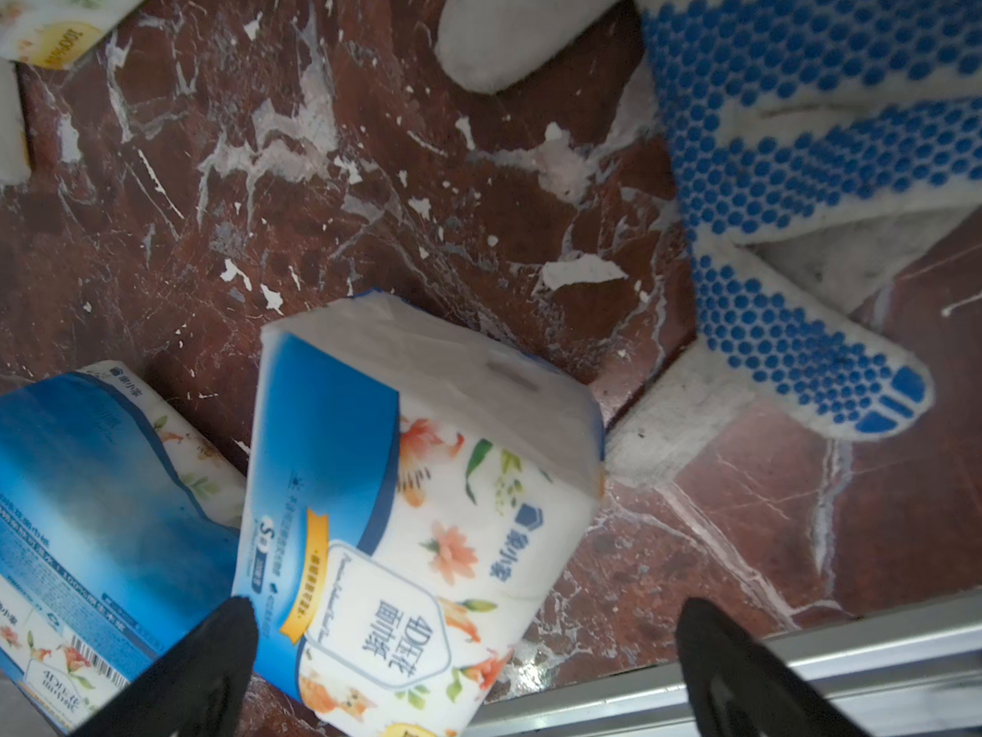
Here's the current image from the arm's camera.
Operator: What distance along the pointing axis separates the jaws from the dotted glove located at 791,152? A rough figure will do.
Robot: ~5 cm
Operator: How far apart sideways are the gripper tips and the dotted glove located at 791,152, and in what direction? A rough figure will do.
Robot: right by 8 cm
